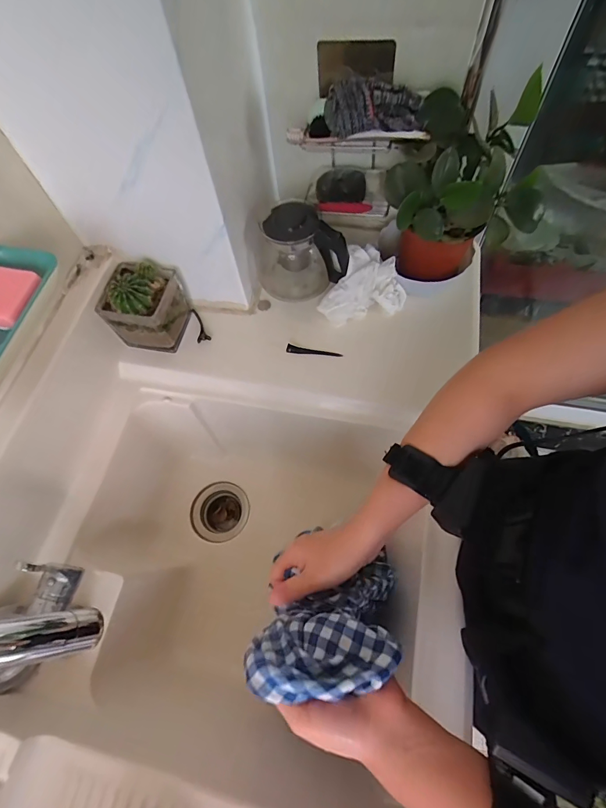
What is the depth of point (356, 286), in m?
0.575
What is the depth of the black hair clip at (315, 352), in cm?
60.2
